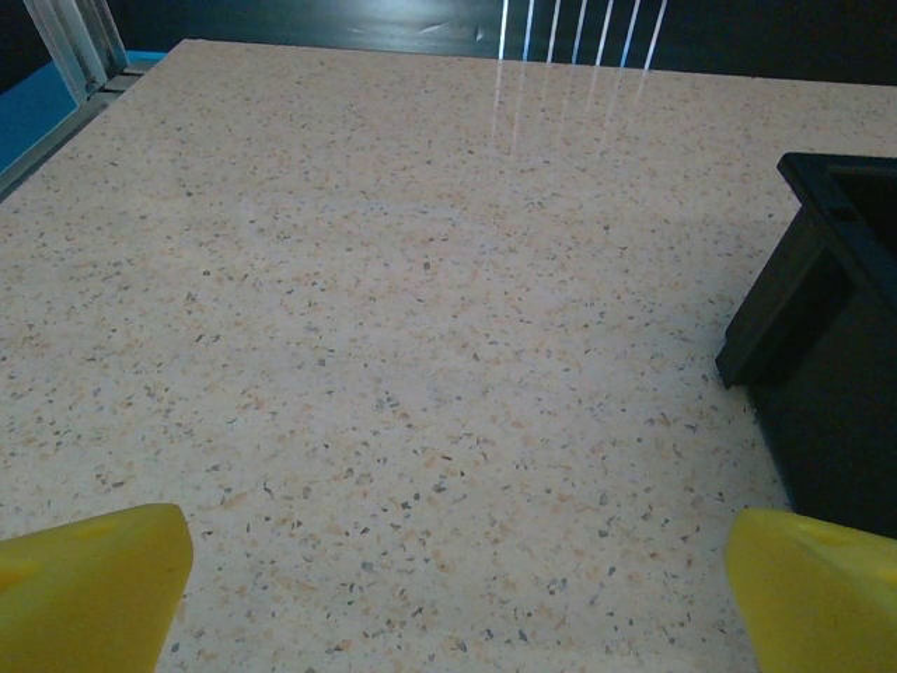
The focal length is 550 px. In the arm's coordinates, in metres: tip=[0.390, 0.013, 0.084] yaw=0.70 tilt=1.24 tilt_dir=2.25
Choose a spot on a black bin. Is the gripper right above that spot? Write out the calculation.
Black bin: pixel (827, 366)
Spot straight below the gripper: (442, 652)
Gap right in the image ≈ 0.108 m
Gap up in the image ≈ 0.063 m
Image right, in the arm's axes = (cos(yaw), sin(yaw)) = (cos(0.70), sin(0.70)) = (0.765, 0.644)
Image up, in the arm's axes = (-sin(yaw), cos(yaw)) = (-0.644, 0.765)
Move = gap right · image right + gap up · image up = 0.108 · (0.765, 0.644) + 0.063 · (-0.644, 0.765) = (0.042, 0.118) m
Target = tip + move = (0.390, 0.013) + (0.042, 0.118) = (0.432, 0.131) m
Distance to move = √(0.042² + 0.118²) = 0.125 m
Lined up (within 0.02 m)? 0.125 ≥ 0.02, so no
